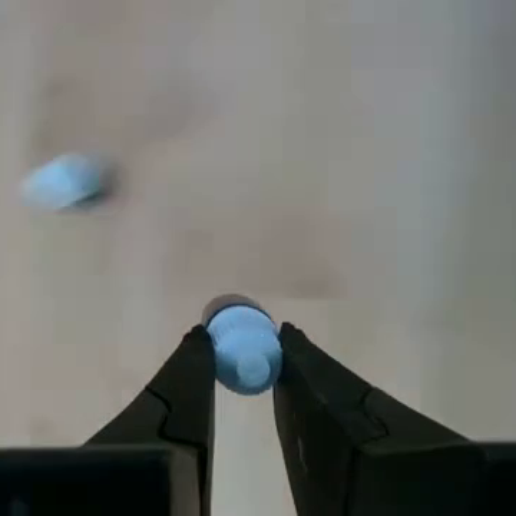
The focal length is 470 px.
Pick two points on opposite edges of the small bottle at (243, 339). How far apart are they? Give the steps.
True span ≈ 2.0 cm
Edges: (237, 305), (255, 394)
Span in pixels = sqrt((255 - 237)^2 + (394 - 305)^2) = 91 px
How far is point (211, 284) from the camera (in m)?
0.205
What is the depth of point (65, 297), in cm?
21.4
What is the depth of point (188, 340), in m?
0.100
